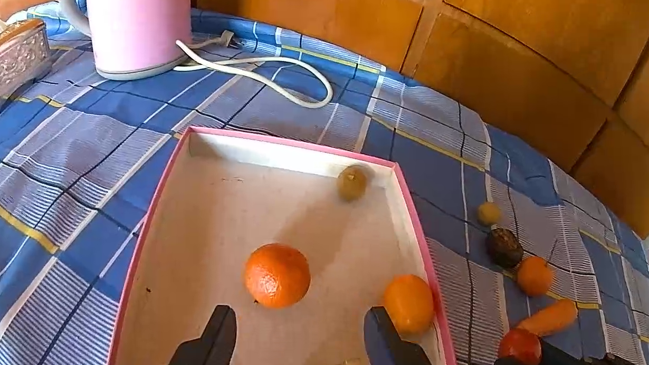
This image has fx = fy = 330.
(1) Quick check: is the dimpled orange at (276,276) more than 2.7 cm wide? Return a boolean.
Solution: true
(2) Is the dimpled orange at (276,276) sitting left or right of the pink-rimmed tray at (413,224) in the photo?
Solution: left
